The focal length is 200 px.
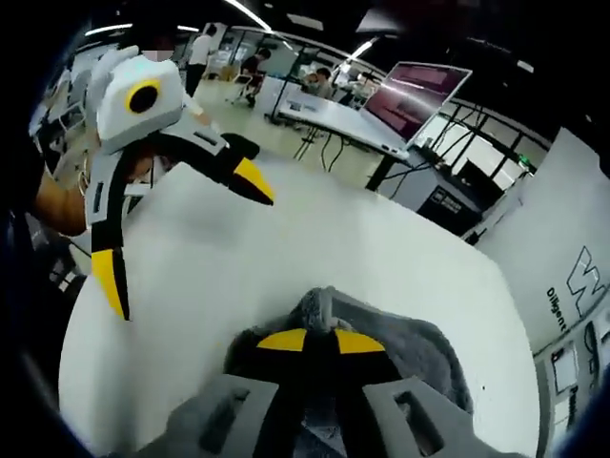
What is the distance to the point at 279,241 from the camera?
0.832 feet

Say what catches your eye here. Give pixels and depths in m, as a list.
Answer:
- large monitor [419, 91]: 0.317 m
- towel [424, 359]: 0.185 m

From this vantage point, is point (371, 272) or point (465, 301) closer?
point (371, 272)

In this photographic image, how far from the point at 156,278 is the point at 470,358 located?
1.572 ft

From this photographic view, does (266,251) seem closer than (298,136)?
Yes

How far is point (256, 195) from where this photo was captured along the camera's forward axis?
164 mm

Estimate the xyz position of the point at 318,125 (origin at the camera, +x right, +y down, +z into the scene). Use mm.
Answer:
(4, -192, 307)

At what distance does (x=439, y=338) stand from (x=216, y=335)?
26.3 centimetres

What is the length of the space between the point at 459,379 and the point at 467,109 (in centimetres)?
529.5

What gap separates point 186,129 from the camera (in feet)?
0.403

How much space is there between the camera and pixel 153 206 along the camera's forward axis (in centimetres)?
20.0

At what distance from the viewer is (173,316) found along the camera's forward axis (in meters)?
0.138

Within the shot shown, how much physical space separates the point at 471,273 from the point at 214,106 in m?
3.970

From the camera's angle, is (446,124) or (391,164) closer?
(391,164)

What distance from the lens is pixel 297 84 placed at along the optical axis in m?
2.608

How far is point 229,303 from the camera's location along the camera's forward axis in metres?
0.173

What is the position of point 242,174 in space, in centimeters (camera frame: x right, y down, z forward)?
(-6.0, -5.1, 14.9)

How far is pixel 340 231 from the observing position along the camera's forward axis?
319 mm
